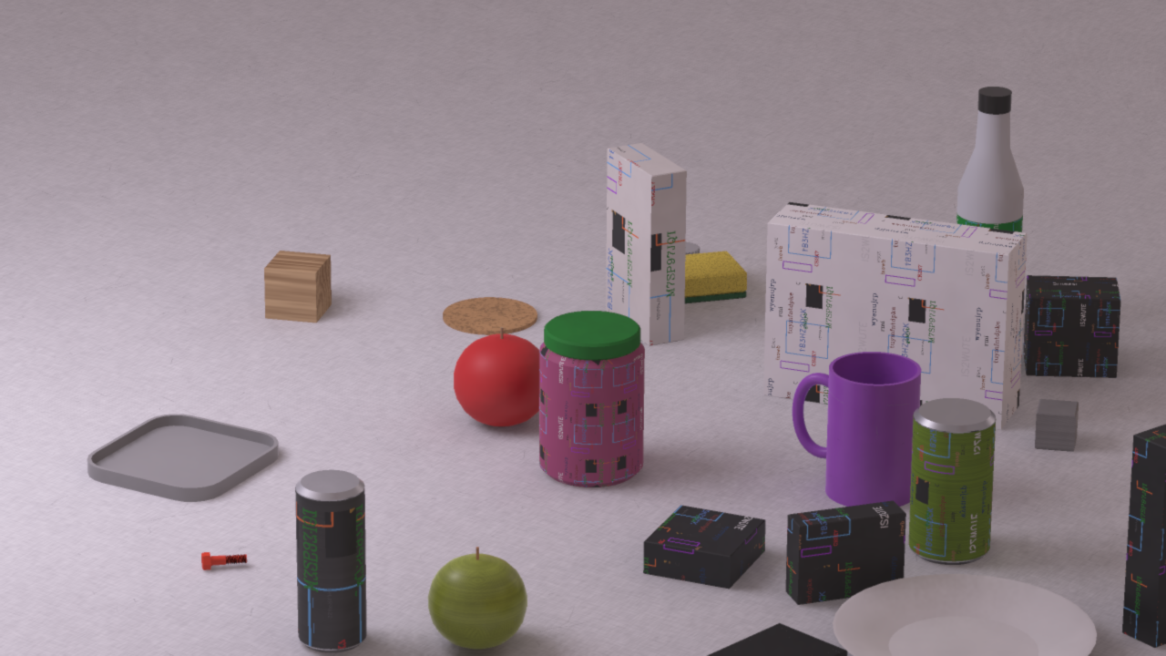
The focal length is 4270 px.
Operator: Which object lies further away from the lens, the coaster at <489, 315> or the spot at <1155, 599>?
Robot: The coaster at <489, 315>
Operator: How far apart, point to point, are the block at <1056, 425> and the spot at <438, 510>? No need to be exact. Say it as you would aloud.
Robot: Fifty-four centimetres
Operator: The coaster at <489, 315> is how far from the box at <646, 241>? No need to be exact. Say it as you would aloud.
Robot: Eighteen centimetres
Operator: How far from the tray at <183, 457> is the spot at <451, 615>? No need to be exact. Say it as you would aloud.
Robot: Forty-six centimetres
Operator: What's the z-distance of the spot at <438, 510> from the camera? No need to be exact. Say it as you would aloud.
Robot: Three hundred fifty-four centimetres
Operator: How far apart, point to point, are the spot at <794, 591> and the spot at <385, 124>? No need to be exact. Say it as you would aloud.
Robot: One hundred twenty-four centimetres
